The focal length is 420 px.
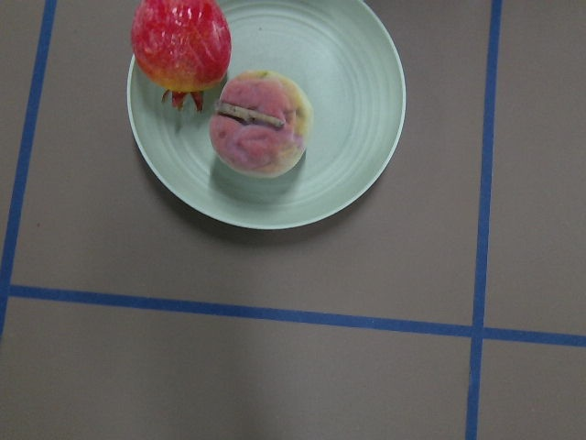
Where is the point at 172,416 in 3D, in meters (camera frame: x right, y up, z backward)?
(-0.101, -0.165, -0.352)

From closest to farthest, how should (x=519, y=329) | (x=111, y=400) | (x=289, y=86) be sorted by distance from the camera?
1. (x=289, y=86)
2. (x=111, y=400)
3. (x=519, y=329)

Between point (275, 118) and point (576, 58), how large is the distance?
30.9 cm

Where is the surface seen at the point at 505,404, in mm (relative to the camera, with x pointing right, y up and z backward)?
(185, -162, -367)

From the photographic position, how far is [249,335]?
0.361 m

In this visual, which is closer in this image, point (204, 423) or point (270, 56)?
point (204, 423)

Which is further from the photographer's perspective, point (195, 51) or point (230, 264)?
point (230, 264)

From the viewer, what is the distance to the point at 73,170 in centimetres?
36.4

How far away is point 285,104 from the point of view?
0.982 ft

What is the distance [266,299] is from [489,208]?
215 millimetres

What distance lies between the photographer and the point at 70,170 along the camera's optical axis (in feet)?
1.193

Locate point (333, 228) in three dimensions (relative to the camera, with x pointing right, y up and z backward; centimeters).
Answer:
(3.6, -0.9, -37.1)

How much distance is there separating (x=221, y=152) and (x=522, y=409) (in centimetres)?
33.7

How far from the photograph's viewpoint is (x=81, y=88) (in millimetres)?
370

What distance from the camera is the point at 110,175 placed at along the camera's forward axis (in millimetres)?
365

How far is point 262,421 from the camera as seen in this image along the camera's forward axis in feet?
1.167

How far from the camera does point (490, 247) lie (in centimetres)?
37.7

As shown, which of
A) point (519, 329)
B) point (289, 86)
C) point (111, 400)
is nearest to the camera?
point (289, 86)

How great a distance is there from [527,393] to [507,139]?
0.226 metres

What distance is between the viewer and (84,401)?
0.349 meters

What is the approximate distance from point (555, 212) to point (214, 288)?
0.313 meters

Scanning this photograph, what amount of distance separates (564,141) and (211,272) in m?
0.342
